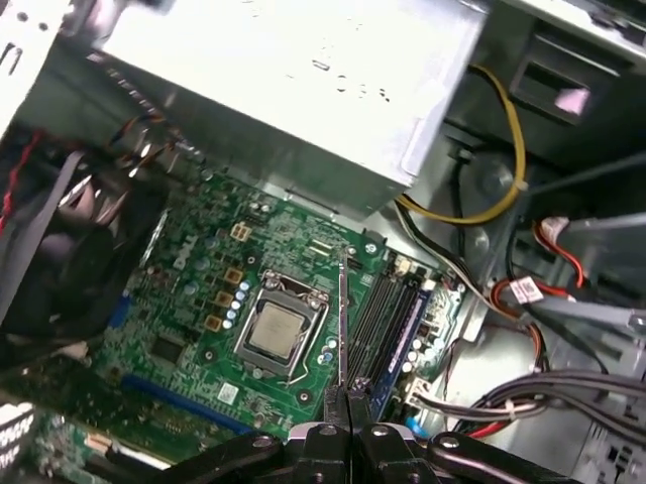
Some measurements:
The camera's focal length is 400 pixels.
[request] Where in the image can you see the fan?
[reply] (x=61, y=253)
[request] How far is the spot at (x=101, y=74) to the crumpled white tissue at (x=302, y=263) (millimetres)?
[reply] I can't spot any crumpled white tissue.
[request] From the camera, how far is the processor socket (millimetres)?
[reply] about 285 millimetres
